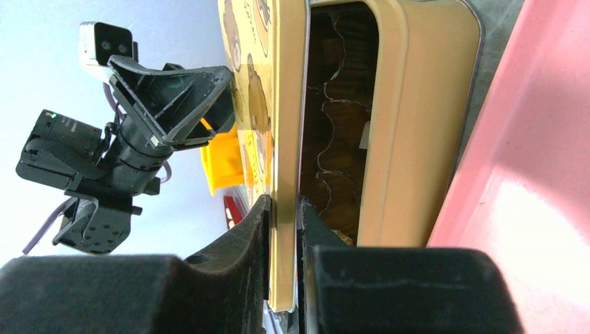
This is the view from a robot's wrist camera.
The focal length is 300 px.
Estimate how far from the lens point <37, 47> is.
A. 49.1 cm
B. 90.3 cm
A
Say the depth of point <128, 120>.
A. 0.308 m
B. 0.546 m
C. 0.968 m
A
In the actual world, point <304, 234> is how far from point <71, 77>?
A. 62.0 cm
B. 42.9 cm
A
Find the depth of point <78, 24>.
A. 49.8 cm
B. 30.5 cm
A
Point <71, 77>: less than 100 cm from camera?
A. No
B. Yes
B
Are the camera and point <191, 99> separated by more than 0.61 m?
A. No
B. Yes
A
